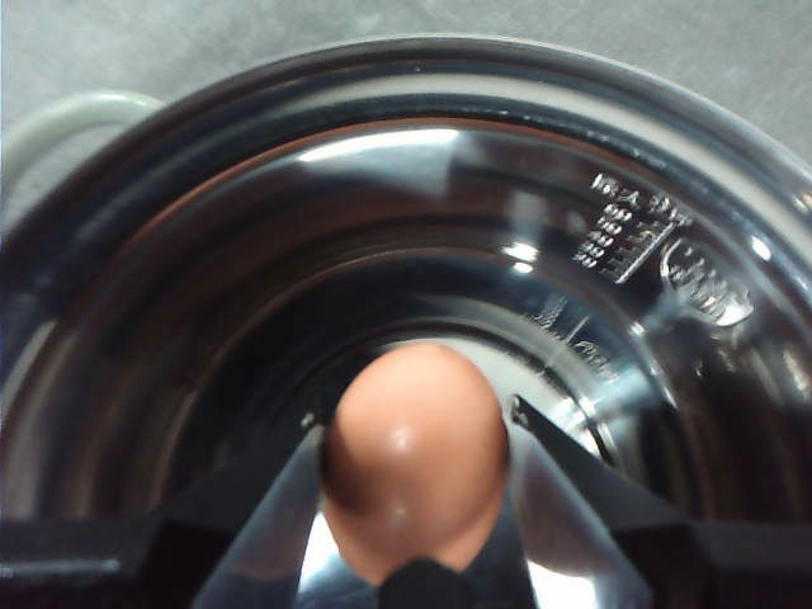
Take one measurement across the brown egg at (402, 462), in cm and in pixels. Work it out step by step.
Real size ≈ 3.9 cm
Edge pixels: (323, 476), (507, 444)
Size in pixels = √((507 - 323)² + (476 - 444)²) = 187 px
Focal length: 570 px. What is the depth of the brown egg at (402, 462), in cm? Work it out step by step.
Depth = focal length × real size / size in pixels = 570 × 3.9 / 187 = 11.9 cm
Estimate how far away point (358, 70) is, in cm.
15.3
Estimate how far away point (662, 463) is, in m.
0.196
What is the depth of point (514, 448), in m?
0.117
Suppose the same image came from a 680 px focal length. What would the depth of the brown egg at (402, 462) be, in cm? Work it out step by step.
Depth = focal length × real size / size in pixels = 680 × 3.9 / 187 = 14.2 cm
